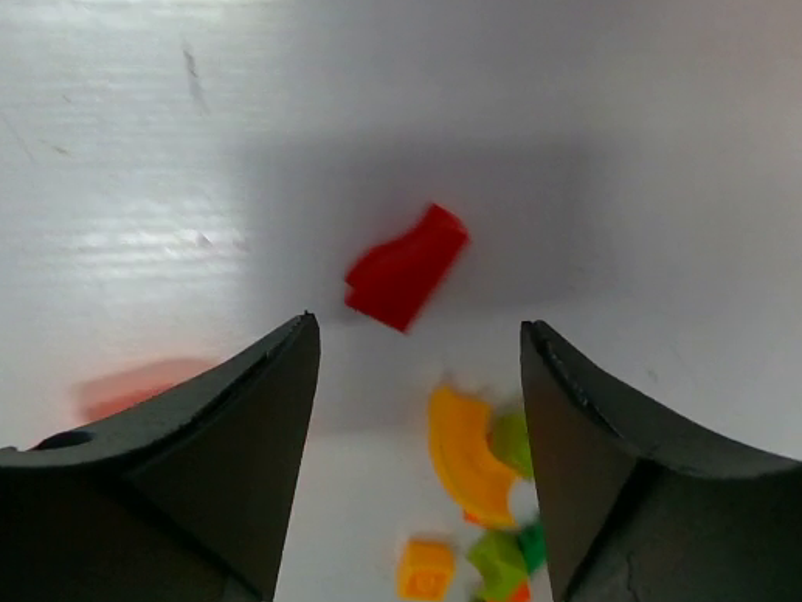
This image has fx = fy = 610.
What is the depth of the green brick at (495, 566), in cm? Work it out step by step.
True size ≈ 1.6 cm
Edges: (480, 572), (524, 556)
Apparent size = sqrt((524 - 480)^2 + (572 - 556)^2) = 47 px
Depth = focal length * true size / apparent size = 610 * 1.6 / 47 = 20.8 cm
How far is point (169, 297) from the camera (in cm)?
16.5
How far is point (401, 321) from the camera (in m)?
0.161
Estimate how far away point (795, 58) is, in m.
0.164
